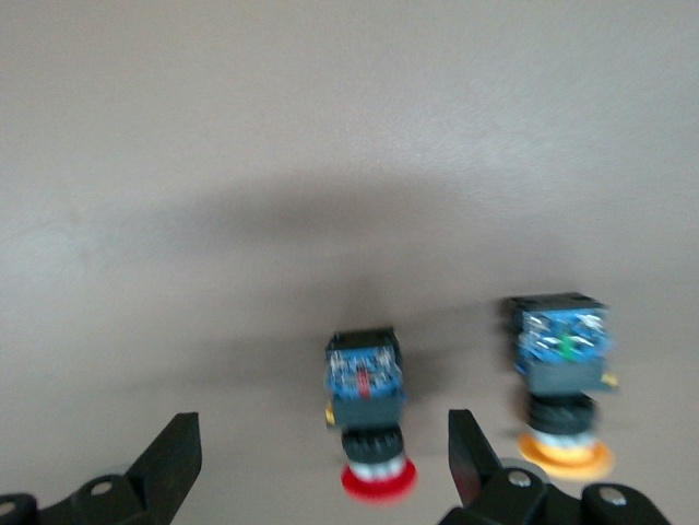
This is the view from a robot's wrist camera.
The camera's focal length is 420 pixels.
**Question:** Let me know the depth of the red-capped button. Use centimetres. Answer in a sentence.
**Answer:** The z-distance from the camera to the red-capped button is 20 cm.

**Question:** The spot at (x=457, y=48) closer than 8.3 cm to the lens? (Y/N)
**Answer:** N

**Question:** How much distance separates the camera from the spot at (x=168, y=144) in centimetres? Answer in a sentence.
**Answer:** As far as I can tell, the spot at (x=168, y=144) is 21 cm from the camera.

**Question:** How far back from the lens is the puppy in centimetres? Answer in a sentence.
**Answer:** The camera can't see the puppy from here.

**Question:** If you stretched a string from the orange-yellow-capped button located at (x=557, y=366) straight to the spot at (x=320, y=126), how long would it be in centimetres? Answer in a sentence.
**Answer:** As the crow flies, the orange-yellow-capped button located at (x=557, y=366) to the spot at (x=320, y=126) is 15 cm.

